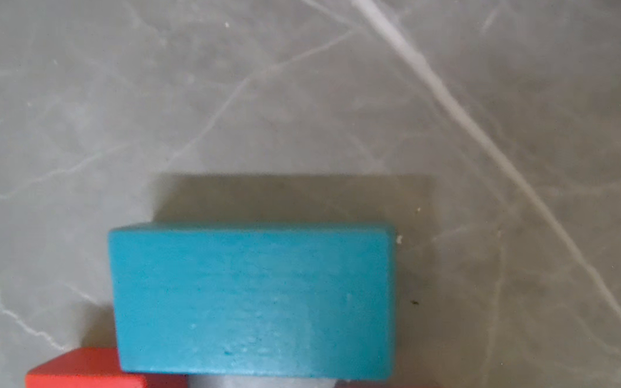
[request] farther from camera: point (16, 333) than the grey marble bench at (596, 68)? Return a boolean.
[reply] True
[request] Checking: how far is the teal rectangular block at (253, 301) from my camera right now, in cm?
[reply] 8.3 centimetres.
[request] Find the real distance, not the image one, between the grey marble bench at (596, 68) and the teal rectangular block at (253, 301). Measure in cm.
[reply] 8.5 centimetres.
[request] What's the z-distance of point (414, 58) from the camera, in cm?
[reply] 8.8 centimetres.
[request] At what distance from the camera does point (63, 263) appear, in cm?
[reply] 11.1 centimetres.
[request] Estimate the distance between the camera and point (241, 133). Measure in cm.
[reply] 9.8 centimetres.
[request] What is the direct line distance between point (414, 58) and point (248, 21), in cm?
[reply] 3.8 centimetres.
